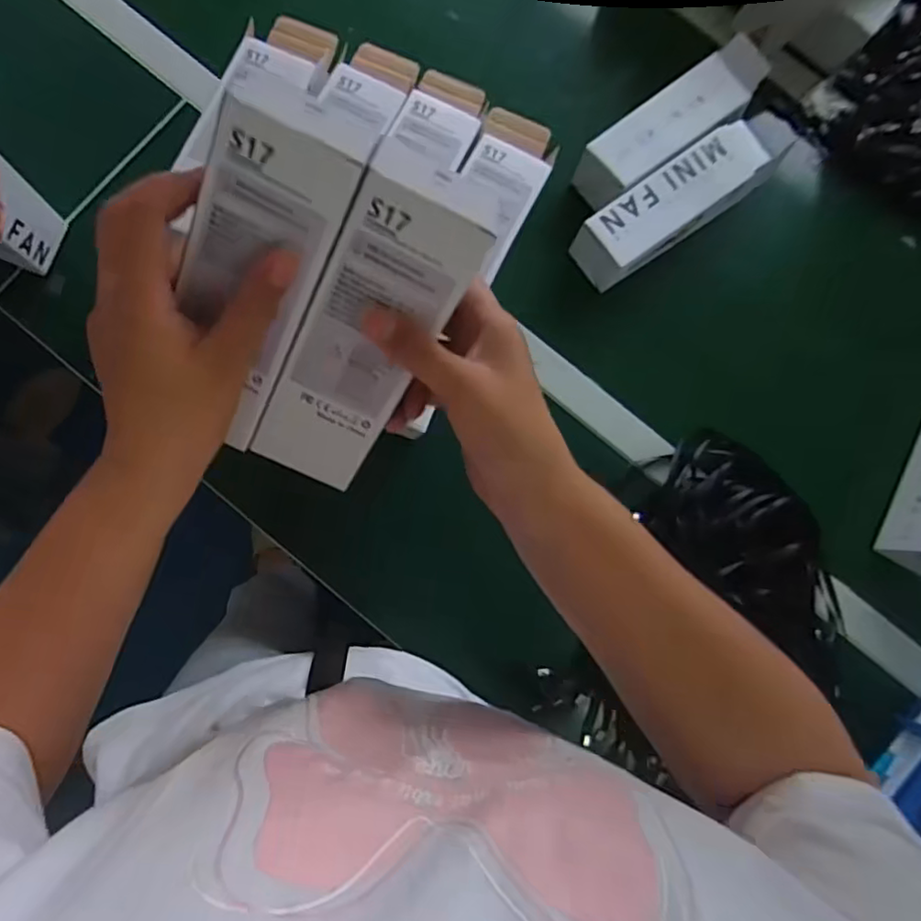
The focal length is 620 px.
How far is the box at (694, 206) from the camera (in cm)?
64.0
